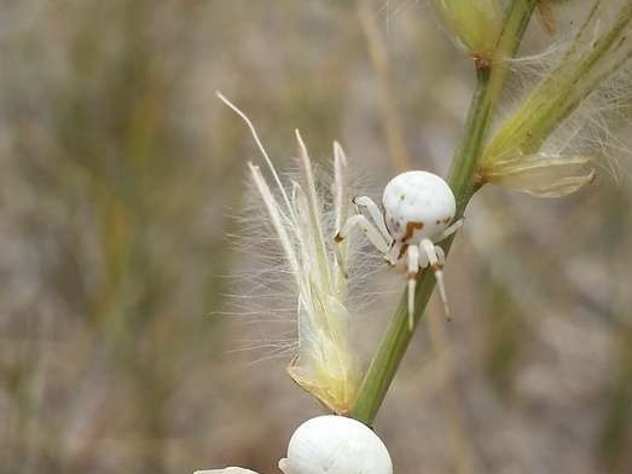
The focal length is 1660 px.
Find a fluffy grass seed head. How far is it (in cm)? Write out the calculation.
Pixel: (312, 266)
Edges: (225, 96), (342, 411)
Span in pixels = sqrt((342 - 225)^2 + (411 - 96)^2) = 336 px
True span: about 2.0 cm
Depth = focal length * true span / span in pixels = 1660 * 2.0 / 336 = 9.9 cm
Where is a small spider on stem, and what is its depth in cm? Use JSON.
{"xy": [409, 227], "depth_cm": 9.3}
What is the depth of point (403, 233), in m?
0.093
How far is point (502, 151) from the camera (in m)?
0.096
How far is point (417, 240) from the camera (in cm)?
9.3
